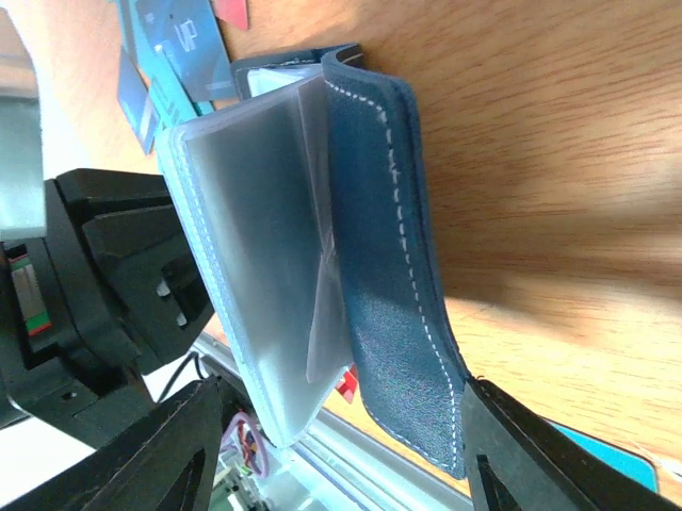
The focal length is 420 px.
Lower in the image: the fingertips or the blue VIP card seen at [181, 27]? the fingertips
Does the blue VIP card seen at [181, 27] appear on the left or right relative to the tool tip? left
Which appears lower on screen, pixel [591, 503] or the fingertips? pixel [591, 503]
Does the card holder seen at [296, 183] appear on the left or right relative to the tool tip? left
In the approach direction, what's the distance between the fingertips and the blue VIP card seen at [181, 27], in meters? roughly 0.151 meters
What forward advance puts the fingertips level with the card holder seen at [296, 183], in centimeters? roughly 2.9 centimeters
